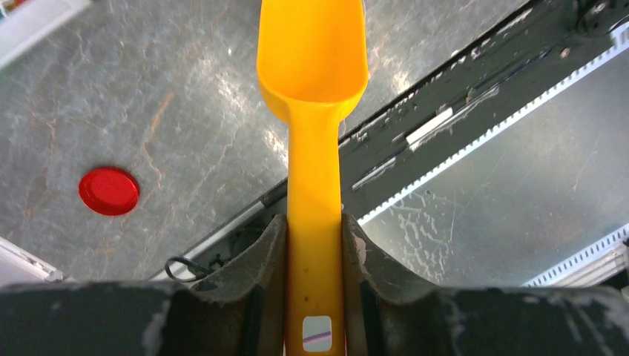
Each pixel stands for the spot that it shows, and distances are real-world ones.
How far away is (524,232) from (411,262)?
0.207m

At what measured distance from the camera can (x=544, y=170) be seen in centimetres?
49.3

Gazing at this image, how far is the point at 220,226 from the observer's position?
0.444 meters

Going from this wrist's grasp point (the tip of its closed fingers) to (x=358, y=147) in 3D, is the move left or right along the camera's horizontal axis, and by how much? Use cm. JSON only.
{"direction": "right", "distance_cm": 5.3}

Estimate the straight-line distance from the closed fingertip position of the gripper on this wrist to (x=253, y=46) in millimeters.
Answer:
266

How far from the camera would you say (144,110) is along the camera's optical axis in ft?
1.175

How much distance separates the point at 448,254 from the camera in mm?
540

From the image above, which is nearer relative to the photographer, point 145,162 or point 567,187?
point 145,162

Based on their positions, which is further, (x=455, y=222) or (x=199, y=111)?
(x=455, y=222)

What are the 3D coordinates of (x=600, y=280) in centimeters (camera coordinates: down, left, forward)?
(21.0, -57.9, 65.4)

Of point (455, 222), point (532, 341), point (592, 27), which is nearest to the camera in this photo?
point (532, 341)

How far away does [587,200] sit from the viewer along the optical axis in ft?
1.775

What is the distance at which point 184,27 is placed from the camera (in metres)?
0.328

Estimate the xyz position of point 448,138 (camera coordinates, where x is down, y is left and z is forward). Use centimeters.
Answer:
(-5.5, -17.6, 43.7)

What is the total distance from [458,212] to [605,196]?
0.276 metres

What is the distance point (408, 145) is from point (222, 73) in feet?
0.826

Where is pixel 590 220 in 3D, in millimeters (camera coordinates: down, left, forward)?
(74, -481, 564)

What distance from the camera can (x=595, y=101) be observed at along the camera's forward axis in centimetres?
45.2

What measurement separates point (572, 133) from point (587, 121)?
0.085ft

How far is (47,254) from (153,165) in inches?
7.79

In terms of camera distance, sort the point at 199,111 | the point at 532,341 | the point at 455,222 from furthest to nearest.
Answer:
the point at 455,222 → the point at 199,111 → the point at 532,341

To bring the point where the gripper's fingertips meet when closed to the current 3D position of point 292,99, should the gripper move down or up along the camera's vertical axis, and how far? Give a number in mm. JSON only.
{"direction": "up", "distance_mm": 55}

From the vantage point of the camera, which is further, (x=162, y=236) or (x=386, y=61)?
(x=162, y=236)

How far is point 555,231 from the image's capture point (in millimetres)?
563

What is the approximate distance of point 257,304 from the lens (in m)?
0.063

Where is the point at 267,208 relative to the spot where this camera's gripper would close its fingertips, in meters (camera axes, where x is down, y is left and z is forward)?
(0.022, 0.070, 0.294)

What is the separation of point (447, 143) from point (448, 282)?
0.900ft
